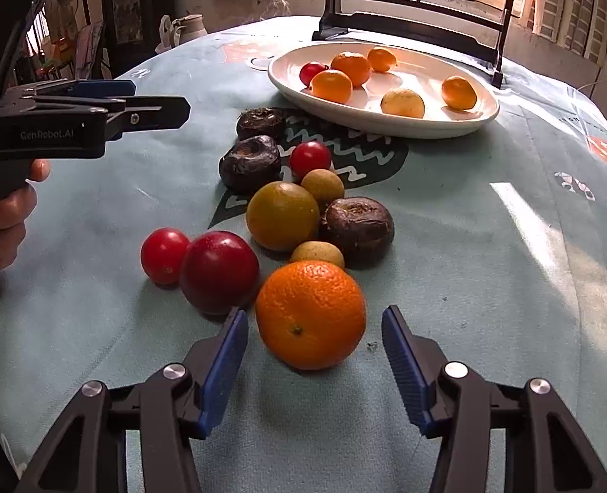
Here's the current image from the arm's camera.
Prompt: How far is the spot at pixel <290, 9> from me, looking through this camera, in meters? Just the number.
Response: 0.962

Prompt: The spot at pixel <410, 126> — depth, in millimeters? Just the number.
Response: 202

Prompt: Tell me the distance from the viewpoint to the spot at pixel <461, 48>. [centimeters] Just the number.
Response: 41.3

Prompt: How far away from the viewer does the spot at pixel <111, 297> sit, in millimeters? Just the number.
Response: 148

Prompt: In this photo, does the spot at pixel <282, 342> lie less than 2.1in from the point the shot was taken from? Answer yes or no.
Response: no

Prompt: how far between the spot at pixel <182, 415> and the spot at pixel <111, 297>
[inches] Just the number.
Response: 4.7

